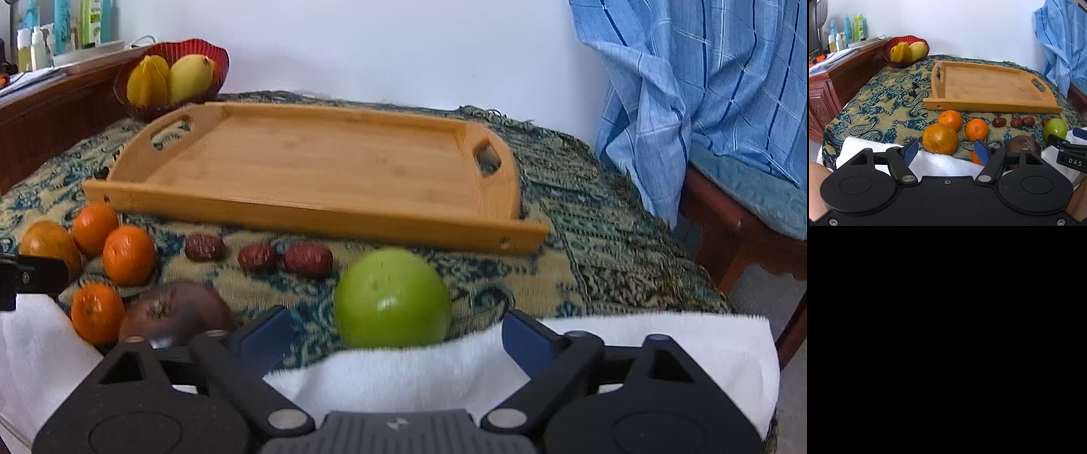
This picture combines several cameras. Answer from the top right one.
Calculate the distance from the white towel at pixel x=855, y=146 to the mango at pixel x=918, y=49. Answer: ~16.8 inches
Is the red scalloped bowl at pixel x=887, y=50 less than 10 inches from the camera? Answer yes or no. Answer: No
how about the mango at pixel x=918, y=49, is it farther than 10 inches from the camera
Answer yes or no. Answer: Yes
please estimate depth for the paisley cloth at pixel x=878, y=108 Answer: It's 10.4 inches away.
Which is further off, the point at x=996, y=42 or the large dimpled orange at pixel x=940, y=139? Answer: The point at x=996, y=42 is further.
